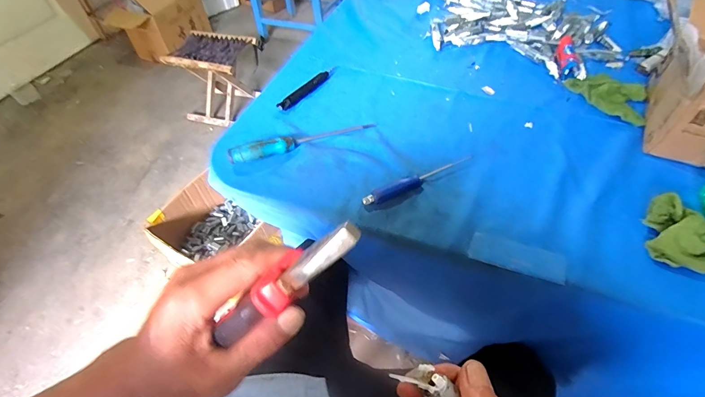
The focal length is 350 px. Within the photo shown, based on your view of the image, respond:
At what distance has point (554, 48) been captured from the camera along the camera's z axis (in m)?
0.72

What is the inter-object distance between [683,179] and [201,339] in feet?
2.16

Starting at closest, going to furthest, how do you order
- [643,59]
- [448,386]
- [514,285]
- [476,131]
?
[448,386], [514,285], [476,131], [643,59]

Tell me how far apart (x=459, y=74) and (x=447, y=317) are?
463mm

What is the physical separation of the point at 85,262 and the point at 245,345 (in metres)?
1.34

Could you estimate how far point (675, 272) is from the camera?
421mm

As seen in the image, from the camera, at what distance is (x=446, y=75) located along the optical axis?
27.68 inches

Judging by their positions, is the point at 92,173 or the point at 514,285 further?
the point at 92,173

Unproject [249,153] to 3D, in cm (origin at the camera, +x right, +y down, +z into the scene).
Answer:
(-16.0, -7.0, 55.2)

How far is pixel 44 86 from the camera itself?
70.69 inches

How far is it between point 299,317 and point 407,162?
0.37 m

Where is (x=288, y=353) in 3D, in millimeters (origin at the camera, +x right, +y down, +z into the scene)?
(-97, 236, 538)

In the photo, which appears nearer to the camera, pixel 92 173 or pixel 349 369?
pixel 349 369

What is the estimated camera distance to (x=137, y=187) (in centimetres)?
140.9

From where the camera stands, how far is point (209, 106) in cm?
159.5

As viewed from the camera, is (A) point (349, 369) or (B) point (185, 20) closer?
(A) point (349, 369)

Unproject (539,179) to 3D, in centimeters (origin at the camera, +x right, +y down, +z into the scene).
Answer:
(27.0, -2.7, 51.4)

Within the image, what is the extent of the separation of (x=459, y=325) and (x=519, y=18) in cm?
65.3

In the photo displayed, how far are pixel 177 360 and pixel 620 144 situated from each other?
0.66m

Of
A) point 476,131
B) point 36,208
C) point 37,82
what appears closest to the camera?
point 476,131

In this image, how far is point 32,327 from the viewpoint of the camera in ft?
3.72

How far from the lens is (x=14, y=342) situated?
3.632 feet

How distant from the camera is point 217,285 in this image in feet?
0.70
